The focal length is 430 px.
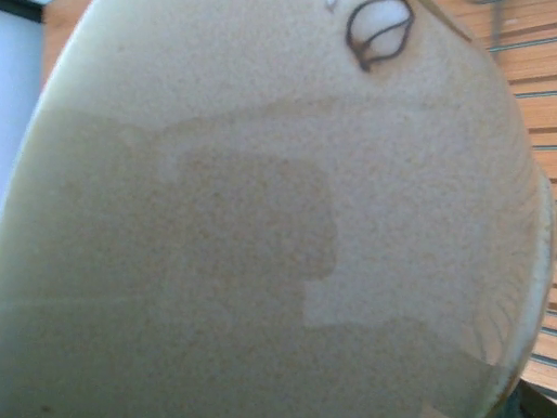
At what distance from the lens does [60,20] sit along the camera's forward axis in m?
0.70

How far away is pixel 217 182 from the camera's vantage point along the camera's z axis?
5.7 centimetres

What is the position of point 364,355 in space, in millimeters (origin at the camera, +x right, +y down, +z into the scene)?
(12, 21, 61)

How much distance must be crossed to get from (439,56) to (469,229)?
0.087ft

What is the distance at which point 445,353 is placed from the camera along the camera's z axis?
65 mm

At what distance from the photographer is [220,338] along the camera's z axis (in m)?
0.06

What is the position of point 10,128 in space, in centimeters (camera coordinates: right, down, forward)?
(-49.9, -15.0, 76.4)

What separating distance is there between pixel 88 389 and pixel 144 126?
37mm

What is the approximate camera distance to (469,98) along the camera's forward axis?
6.6 centimetres

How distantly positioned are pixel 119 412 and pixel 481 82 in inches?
2.89

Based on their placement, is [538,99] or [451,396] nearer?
[451,396]

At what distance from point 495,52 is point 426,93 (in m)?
0.25

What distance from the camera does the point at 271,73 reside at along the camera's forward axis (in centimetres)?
5.9

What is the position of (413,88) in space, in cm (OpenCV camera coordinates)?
(2.0, -1.8, 6.3)

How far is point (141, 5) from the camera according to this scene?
0.06 meters

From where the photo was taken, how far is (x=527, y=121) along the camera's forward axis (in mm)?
255

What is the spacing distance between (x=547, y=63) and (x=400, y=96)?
243 mm

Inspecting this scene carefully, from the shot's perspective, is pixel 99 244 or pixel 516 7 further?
pixel 516 7

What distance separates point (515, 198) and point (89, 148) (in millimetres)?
65

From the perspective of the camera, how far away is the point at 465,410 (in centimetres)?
6.8
